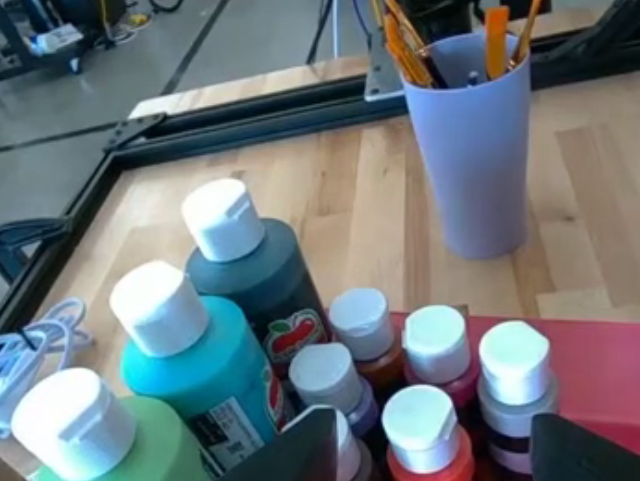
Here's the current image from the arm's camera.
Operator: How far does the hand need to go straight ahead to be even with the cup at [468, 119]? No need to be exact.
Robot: The cup at [468, 119] is 27 centimeters ahead.
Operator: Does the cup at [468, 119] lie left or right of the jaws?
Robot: Right for the cup at [468, 119].
